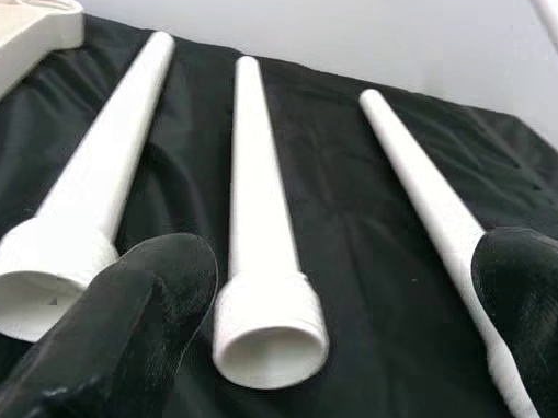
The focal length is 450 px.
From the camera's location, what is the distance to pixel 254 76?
0.44 metres

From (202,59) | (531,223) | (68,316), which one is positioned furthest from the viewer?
(202,59)

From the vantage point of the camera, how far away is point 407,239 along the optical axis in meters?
0.30

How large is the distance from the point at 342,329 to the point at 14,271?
146mm

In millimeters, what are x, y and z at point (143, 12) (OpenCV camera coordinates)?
(-152, -222, 513)

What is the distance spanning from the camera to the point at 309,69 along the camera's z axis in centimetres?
56.8

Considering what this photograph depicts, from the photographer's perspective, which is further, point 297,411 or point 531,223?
point 531,223

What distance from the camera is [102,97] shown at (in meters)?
0.37

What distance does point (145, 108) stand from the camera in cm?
33.2

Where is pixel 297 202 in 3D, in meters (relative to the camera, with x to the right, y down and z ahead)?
(0.014, -0.004, 0.312)

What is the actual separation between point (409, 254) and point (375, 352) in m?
0.09

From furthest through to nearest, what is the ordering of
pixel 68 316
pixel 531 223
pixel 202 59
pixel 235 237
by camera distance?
pixel 202 59, pixel 531 223, pixel 235 237, pixel 68 316

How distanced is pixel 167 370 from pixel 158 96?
352 mm

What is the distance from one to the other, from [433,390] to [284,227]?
0.355ft

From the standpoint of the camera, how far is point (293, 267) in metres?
0.21

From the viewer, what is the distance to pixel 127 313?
6.5cm

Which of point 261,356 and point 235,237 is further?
point 235,237

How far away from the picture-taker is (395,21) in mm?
551

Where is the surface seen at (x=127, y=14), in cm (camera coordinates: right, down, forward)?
(-16.9, -21.9, 51.3)

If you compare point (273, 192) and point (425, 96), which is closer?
point (273, 192)

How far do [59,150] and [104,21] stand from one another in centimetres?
26.4

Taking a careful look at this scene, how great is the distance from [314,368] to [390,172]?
24.4 cm

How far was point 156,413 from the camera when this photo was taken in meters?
0.07
